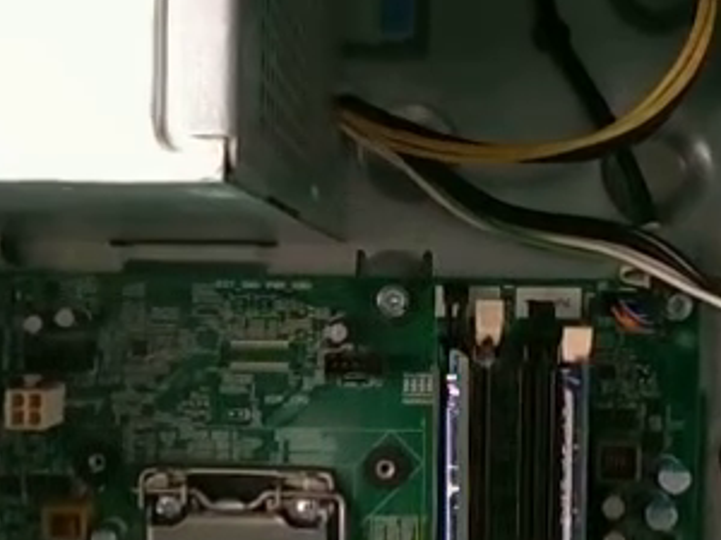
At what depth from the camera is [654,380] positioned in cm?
24.0

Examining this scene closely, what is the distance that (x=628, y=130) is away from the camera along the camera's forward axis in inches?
8.32

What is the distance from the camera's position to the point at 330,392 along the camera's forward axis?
24.5 centimetres

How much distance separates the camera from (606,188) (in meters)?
0.251

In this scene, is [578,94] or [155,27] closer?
[155,27]

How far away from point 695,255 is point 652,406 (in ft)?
0.140

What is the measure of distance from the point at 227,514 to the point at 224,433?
0.068 feet

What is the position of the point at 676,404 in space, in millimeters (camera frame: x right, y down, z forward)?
(81, 35, 240)

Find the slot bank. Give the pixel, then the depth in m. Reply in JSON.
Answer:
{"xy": [529, 500], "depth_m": 0.227}

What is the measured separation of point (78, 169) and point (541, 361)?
0.148m

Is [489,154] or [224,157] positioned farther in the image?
[489,154]

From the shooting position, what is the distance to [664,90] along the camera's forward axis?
207mm

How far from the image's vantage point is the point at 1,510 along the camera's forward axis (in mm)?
249

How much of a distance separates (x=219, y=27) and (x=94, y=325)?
0.524 feet

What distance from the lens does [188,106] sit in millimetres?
104

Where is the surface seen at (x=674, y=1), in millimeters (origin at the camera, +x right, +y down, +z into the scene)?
(83, -71, 251)

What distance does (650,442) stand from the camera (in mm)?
239

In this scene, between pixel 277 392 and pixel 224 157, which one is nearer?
pixel 224 157
